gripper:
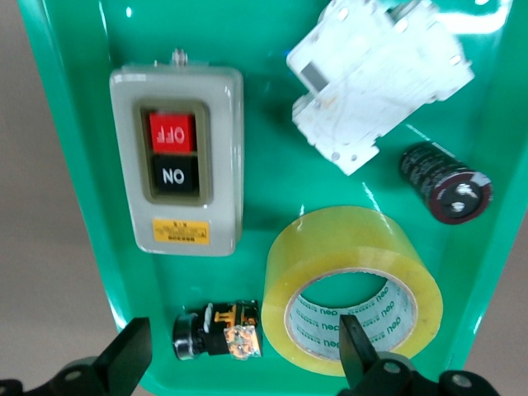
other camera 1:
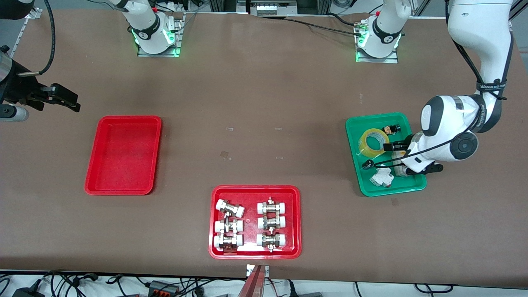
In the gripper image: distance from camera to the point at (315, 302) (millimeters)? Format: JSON {"answer_mm": 258}
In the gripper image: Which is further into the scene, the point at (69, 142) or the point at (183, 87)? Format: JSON {"answer": "point at (69, 142)"}
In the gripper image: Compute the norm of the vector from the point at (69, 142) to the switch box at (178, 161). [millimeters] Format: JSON {"answer_mm": 71}
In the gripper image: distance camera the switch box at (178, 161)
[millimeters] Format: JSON {"answer_mm": 153}
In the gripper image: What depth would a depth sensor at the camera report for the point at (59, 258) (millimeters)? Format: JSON {"answer_mm": 251}
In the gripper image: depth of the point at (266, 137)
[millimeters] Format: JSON {"answer_mm": 199}
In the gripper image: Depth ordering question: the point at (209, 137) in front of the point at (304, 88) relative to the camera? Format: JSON {"answer": true}
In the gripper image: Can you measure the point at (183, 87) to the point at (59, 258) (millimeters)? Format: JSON {"answer_mm": 193}
